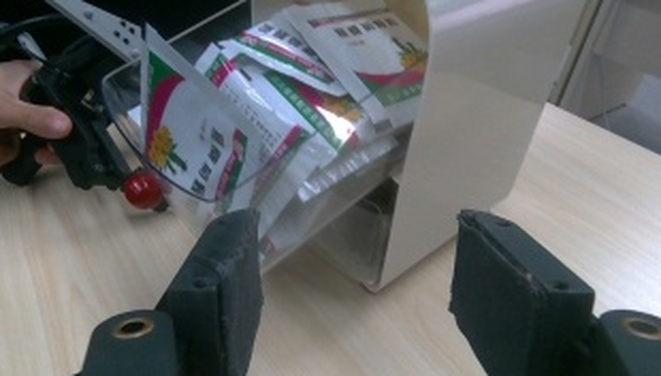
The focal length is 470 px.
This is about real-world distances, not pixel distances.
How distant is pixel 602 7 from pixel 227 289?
67.52 inches

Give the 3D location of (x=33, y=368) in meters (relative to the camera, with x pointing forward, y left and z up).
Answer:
(0.248, 0.167, -0.101)

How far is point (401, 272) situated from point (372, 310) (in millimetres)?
31

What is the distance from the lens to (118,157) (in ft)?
1.078

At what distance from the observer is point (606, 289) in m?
0.328

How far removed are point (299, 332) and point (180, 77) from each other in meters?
0.167

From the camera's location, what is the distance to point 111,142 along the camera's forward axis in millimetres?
334

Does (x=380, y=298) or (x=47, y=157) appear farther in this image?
(x=47, y=157)

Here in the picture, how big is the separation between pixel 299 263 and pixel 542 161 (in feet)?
0.890

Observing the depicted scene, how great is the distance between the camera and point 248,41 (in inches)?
9.16

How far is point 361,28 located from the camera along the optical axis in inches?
9.70

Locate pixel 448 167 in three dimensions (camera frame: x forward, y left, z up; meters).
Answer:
(0.264, -0.066, 0.011)

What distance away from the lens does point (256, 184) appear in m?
0.198

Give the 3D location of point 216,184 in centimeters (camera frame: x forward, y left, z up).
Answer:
(19.2, 4.8, 0.1)

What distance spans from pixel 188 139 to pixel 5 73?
21.9cm

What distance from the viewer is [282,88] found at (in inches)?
8.63

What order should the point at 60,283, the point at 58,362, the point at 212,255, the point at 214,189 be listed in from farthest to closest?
the point at 60,283
the point at 58,362
the point at 214,189
the point at 212,255

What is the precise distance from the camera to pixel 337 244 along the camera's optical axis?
285mm

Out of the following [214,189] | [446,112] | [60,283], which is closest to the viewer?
[214,189]

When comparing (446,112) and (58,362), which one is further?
(58,362)

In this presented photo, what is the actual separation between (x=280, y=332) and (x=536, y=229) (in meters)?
0.223

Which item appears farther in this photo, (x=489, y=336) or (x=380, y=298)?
(x=380, y=298)

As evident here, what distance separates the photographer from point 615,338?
0.064 metres
